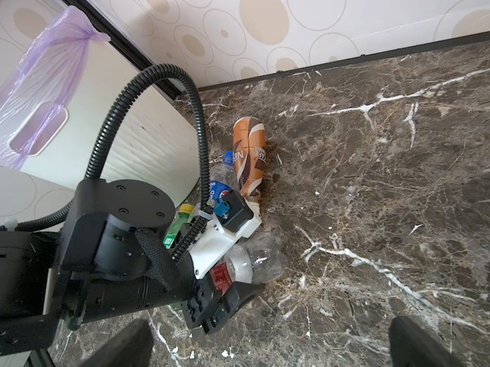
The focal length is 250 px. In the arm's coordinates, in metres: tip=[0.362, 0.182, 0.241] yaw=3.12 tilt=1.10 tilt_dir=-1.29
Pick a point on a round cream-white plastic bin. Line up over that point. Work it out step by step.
Round cream-white plastic bin: at (154, 149)
Going straight down, the gripper lands at: (376, 342)
Gap right in the picture ≈ -0.297 m
Gap up in the picture ≈ 0.291 m
Picture right, in the arm's axes = (cos(yaw), sin(yaw)) = (cos(3.12), sin(3.12)) = (-1.000, 0.022)
Picture up, in the arm's axes = (-sin(yaw), cos(yaw)) = (-0.022, -1.000)
Move = gap right · picture right + gap up · picture up = -0.297 · (-1.000, 0.022) + 0.291 · (-0.022, -1.000) = (0.291, -0.298) m
Target = tip + move = (0.362, 0.182) + (0.291, -0.298) = (0.653, -0.116) m
Distance to move = √(0.291² + (-0.298)²) = 0.417 m
Lined up before moving (within 0.02 m)? 0.417 ≥ 0.02, so no
